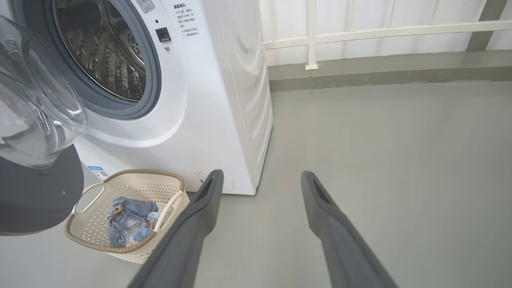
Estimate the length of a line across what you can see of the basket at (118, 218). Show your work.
True size ≈ 22.7 cm
Edges: (96, 249), (155, 170)
Size in the image = √((155 - 96)² + (249 - 170)²) = 99 px
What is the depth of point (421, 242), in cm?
41.0
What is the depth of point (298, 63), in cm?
113.7
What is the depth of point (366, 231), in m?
0.452
